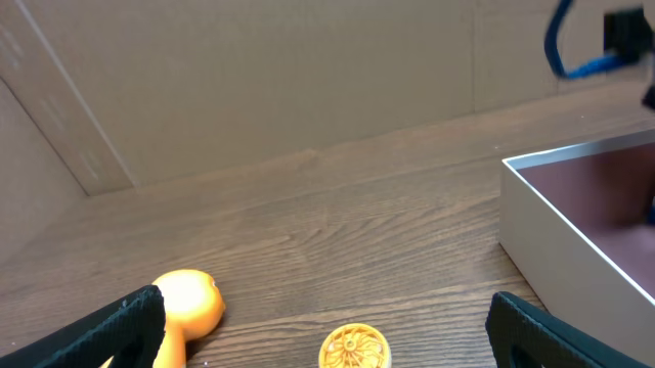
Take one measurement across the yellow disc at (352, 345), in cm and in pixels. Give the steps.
Physical size ≈ 4.9 cm
Edge pixels: (321, 345), (389, 345)
Apparent size = 389 - 321 = 68 px
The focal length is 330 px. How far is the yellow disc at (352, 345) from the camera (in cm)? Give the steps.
Depth = focal length · physical size / apparent size = 330 · 4.9 / 68 = 23.8 cm
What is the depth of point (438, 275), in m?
0.304
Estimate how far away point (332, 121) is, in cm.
59.0
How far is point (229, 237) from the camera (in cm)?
42.9
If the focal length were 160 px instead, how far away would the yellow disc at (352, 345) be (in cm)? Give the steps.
Depth = focal length · physical size / apparent size = 160 · 4.9 / 68 = 11.5 cm
